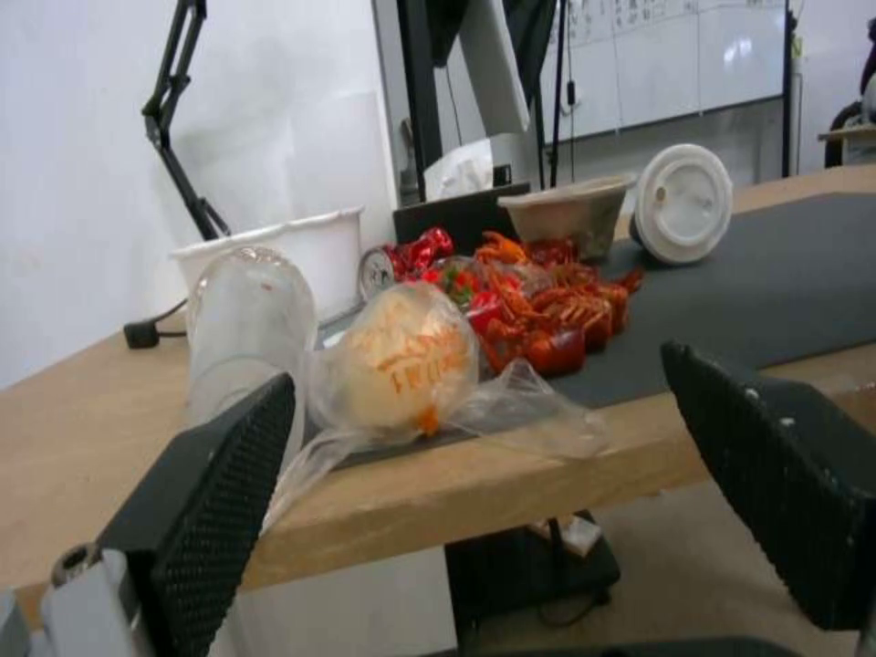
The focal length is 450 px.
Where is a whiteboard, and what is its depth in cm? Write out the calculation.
Location: (646, 60)
Edge pixels: (564, 70), (783, 70)
Size in the image = 783 - 564 = 219 px
True size: about 131.6 cm
Distance = focal length * true size / size in the image = 450 * 131.6 / 219 = 270.4 cm
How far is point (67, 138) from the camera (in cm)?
76.6
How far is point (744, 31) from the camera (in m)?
2.52
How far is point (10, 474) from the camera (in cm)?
30.9
